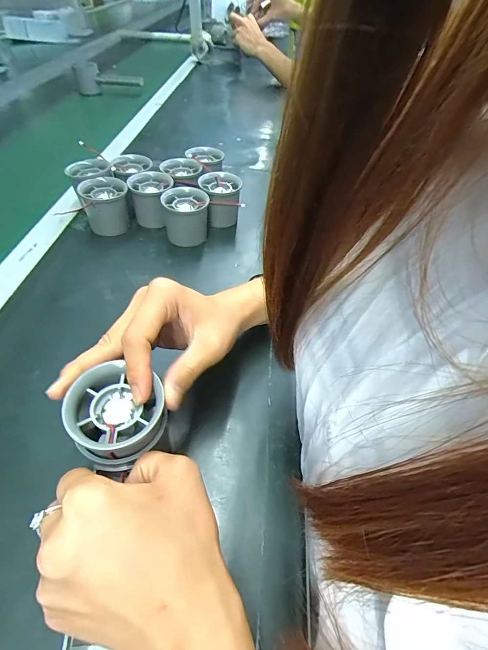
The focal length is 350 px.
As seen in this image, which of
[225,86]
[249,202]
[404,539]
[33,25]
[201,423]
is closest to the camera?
[404,539]

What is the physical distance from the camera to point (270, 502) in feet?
0.792

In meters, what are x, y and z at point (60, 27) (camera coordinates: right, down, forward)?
(-0.661, -1.075, 1.252)

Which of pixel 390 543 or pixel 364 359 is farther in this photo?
pixel 364 359

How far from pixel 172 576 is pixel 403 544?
0.366ft

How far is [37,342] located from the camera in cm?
31.7

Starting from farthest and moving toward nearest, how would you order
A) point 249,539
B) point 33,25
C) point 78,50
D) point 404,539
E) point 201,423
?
point 78,50
point 33,25
point 201,423
point 249,539
point 404,539

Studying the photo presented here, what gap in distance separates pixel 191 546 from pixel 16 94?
4.429ft

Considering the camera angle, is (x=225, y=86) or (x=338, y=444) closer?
(x=338, y=444)

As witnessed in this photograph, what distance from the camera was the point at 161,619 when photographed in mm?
149

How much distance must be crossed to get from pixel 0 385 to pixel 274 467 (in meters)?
0.231

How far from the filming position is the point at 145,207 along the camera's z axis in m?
0.440

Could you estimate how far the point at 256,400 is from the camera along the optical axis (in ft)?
0.969

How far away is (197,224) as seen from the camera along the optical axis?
1.362ft

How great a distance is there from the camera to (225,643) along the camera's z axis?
5.72 inches

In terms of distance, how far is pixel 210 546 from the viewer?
0.170 m

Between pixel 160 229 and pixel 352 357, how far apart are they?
365 millimetres

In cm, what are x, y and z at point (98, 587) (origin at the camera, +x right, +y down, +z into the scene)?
(-6.3, 11.3, 14.9)

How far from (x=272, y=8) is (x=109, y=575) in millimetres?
1436

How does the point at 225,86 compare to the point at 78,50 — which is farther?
the point at 78,50

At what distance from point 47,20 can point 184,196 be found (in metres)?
1.316

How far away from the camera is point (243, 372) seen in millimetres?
317

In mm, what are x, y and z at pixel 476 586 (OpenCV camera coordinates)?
(49, 55, 73)
